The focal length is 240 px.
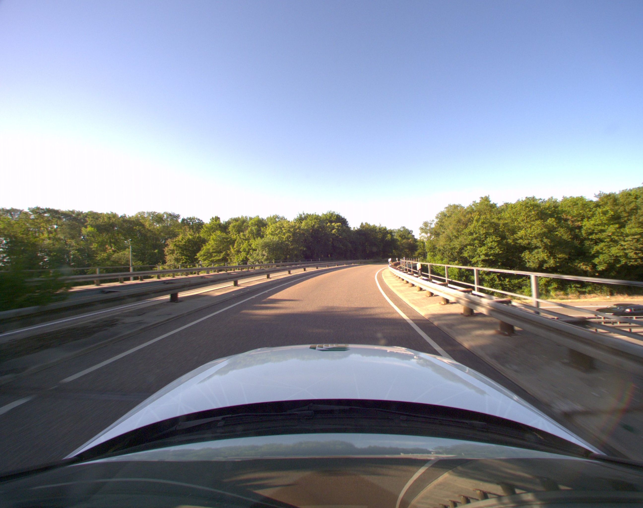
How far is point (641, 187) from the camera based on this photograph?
43141 millimetres

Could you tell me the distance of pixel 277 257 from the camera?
40260mm

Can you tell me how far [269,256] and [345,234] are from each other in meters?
27.9

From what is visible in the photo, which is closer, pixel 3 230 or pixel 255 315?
pixel 255 315

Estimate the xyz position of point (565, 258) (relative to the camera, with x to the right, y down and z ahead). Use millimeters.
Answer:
(41710, 1083, 41919)

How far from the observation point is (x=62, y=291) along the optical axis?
4.13 metres

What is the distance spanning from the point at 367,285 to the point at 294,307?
637 centimetres

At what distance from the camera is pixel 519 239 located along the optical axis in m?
42.0

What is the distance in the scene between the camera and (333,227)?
200 feet

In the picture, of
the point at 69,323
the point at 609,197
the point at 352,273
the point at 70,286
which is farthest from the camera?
the point at 609,197

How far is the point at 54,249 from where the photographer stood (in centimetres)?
6892

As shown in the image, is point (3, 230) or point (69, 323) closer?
point (69, 323)

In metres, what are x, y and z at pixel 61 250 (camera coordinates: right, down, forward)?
(-76.76, -0.46, 69.88)

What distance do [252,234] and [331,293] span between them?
160ft

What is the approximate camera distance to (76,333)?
4443 mm

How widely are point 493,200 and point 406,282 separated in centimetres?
5972

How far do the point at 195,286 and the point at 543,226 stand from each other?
4861cm

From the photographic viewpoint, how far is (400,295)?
904cm

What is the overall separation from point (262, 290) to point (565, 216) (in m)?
50.0

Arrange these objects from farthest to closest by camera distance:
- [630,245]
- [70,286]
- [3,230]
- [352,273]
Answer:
[3,230], [630,245], [352,273], [70,286]

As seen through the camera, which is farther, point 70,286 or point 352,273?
point 352,273

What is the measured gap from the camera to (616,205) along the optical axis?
37888mm

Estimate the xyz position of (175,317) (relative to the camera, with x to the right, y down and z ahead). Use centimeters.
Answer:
(-359, 153, 573)
